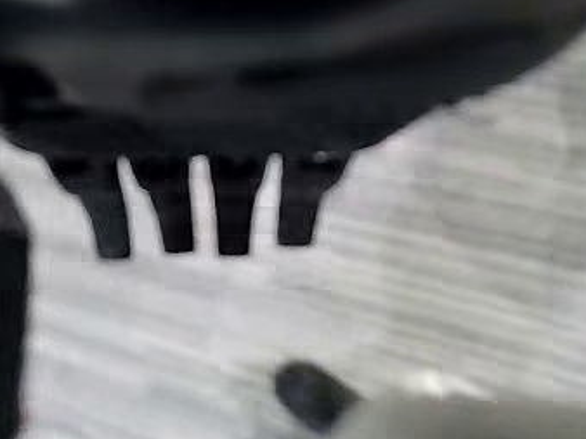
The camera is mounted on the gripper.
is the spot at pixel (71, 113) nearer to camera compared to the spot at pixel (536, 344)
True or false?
true
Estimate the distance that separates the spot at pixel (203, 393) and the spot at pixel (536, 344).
roughly 0.372 m
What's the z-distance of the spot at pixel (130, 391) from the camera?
roughly 0.634 m
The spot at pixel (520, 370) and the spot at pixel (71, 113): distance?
roughly 0.602 m
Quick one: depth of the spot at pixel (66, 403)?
roughly 0.644 m
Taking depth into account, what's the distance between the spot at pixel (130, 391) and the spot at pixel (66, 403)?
roughly 0.097 m
